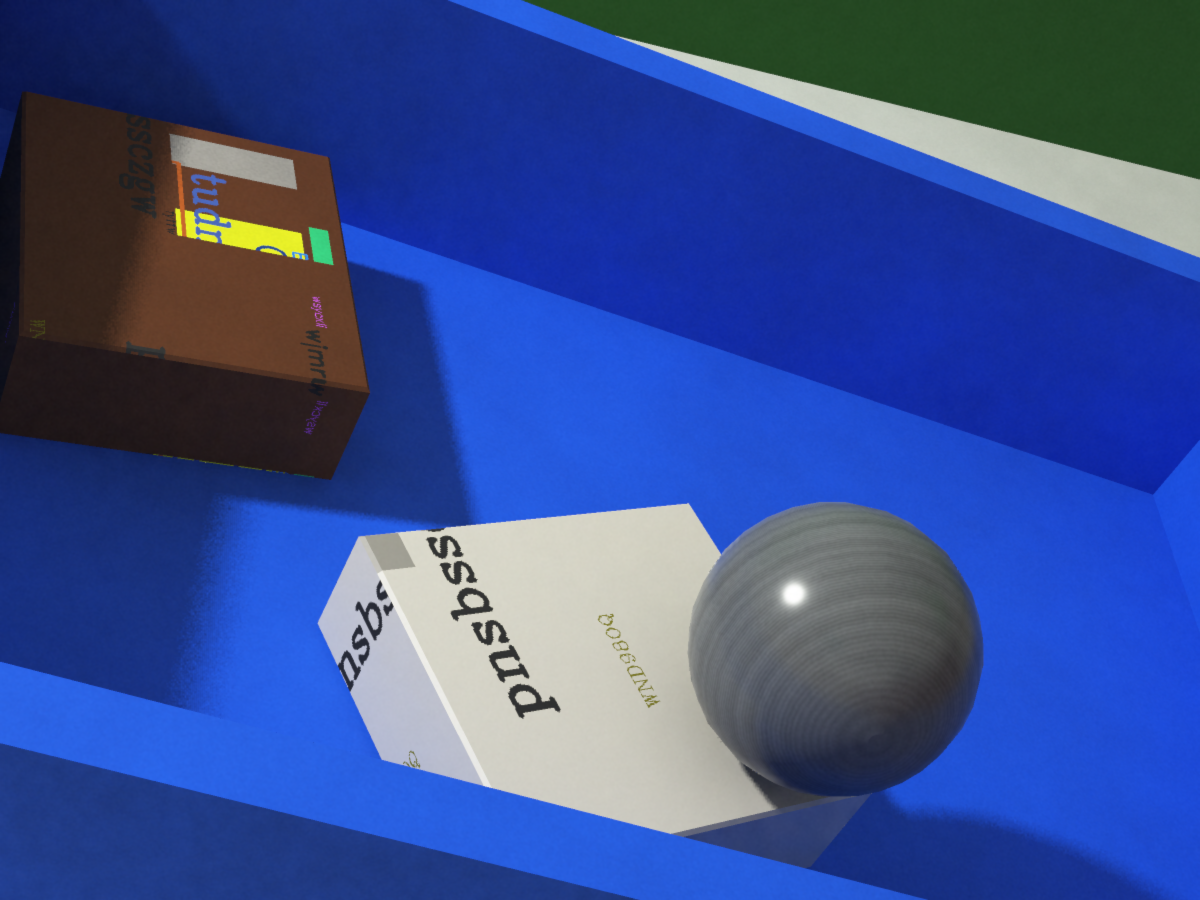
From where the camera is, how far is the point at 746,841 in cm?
36.7

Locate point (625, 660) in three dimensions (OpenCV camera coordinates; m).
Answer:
(0.005, 0.043, 0.376)

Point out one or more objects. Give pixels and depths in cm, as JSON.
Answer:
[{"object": "ball", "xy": [835, 649], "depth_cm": 33.3}]

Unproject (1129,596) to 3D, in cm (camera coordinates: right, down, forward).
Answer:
(14.8, 4.1, 51.8)

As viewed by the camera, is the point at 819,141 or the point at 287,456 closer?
the point at 287,456

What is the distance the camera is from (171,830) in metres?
0.27

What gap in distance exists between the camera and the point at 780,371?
527 millimetres

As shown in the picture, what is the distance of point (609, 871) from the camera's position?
11.01 inches

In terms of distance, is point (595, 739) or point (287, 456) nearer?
point (595, 739)

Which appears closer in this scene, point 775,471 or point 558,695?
point 558,695

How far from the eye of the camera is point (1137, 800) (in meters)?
0.46

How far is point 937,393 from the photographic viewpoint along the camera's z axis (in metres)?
0.53

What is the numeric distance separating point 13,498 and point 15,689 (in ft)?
0.42

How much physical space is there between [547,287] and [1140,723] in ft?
0.64

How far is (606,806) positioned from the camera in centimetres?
34.7

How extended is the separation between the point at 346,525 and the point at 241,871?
0.486ft

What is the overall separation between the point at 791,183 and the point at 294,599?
0.590 ft

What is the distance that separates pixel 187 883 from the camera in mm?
274
